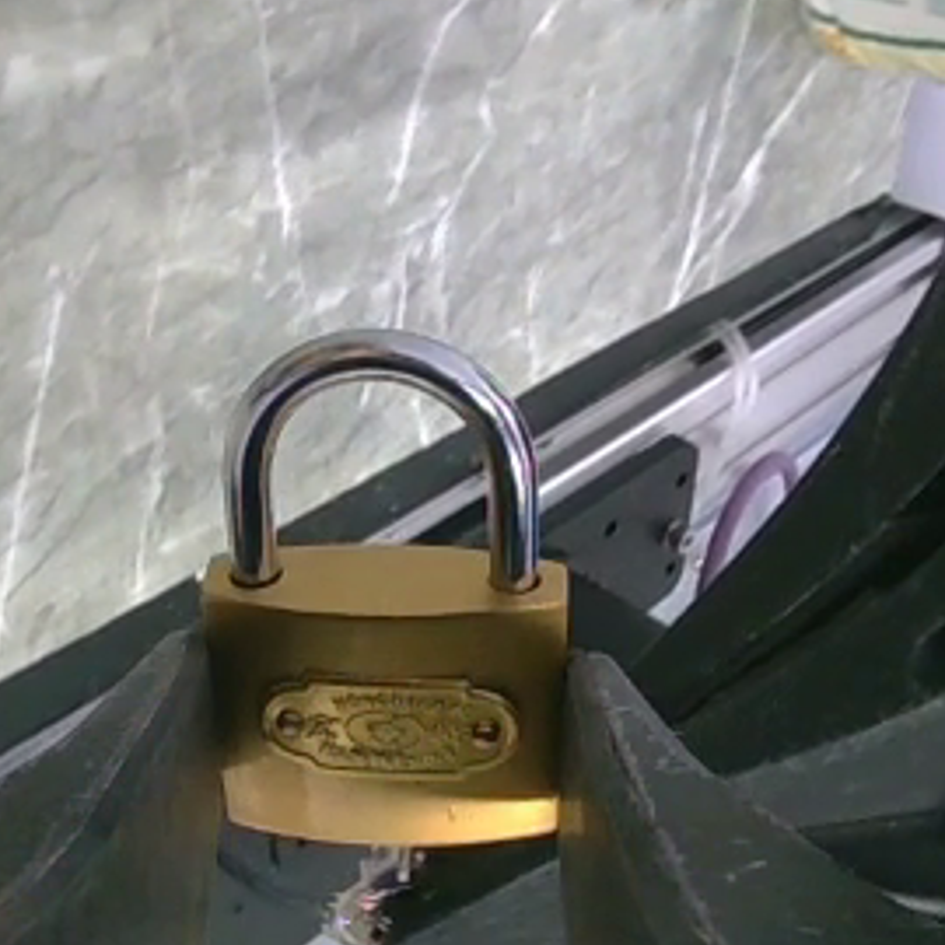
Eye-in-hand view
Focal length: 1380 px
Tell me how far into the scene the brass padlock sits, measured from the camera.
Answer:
0.137 meters
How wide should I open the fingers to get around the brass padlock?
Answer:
0.036 meters
